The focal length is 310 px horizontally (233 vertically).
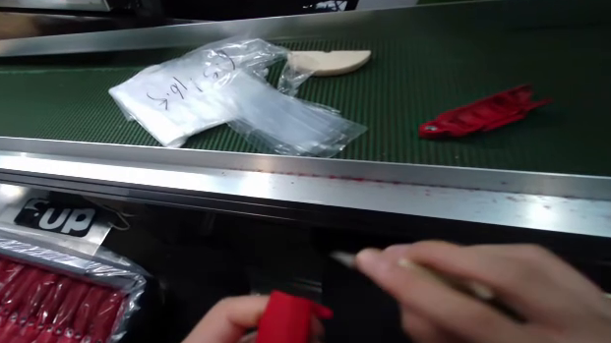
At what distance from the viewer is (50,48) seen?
1.657 ft

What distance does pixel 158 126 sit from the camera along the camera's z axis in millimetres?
352

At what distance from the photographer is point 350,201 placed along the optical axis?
11.99 inches

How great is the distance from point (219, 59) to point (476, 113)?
11.88 inches

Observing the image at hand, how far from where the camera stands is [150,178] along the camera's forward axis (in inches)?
12.17

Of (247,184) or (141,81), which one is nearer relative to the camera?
(247,184)

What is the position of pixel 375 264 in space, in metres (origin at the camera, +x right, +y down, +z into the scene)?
(0.030, 0.057, 0.162)

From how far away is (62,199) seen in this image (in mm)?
529

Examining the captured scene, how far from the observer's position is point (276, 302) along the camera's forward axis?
0.13 m

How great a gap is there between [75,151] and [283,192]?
0.835ft

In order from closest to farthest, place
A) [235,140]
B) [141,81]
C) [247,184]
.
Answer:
[247,184]
[235,140]
[141,81]

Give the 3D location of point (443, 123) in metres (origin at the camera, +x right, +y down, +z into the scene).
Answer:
(0.123, -0.061, 0.354)

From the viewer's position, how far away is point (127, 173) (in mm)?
310

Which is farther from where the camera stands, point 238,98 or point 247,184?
point 238,98

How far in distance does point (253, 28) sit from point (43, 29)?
1.714 feet

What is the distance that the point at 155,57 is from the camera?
0.47 meters

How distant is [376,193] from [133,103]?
0.32 m

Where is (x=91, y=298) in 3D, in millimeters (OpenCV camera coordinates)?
(-352, 289, 450)

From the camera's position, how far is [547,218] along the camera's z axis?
30.3 centimetres

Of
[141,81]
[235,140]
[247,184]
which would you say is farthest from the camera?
[141,81]

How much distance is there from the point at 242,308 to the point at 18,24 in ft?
2.94

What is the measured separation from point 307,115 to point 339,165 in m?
0.10
